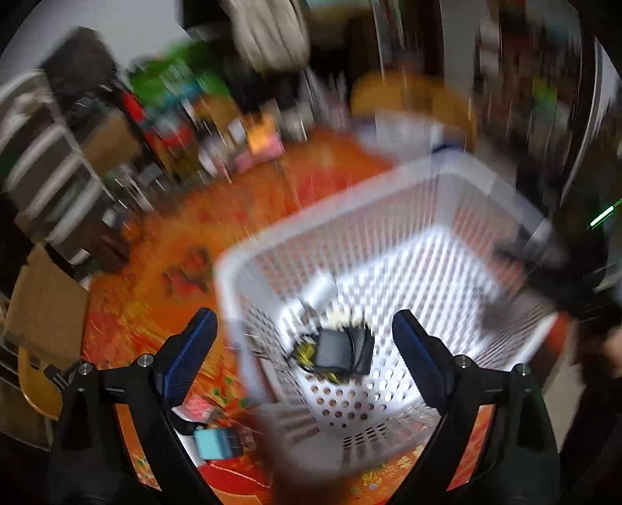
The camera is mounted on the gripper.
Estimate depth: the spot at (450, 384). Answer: Roughly 5.5cm
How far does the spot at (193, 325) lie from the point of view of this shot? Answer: Roughly 8.8cm
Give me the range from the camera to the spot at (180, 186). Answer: Roughly 54.9cm
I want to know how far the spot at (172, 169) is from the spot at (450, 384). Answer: Roughly 63.9cm
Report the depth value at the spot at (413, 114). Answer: Roughly 58.4cm
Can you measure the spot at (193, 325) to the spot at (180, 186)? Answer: Roughly 56.8cm
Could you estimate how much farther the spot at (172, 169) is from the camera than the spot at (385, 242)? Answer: Roughly 22.3cm
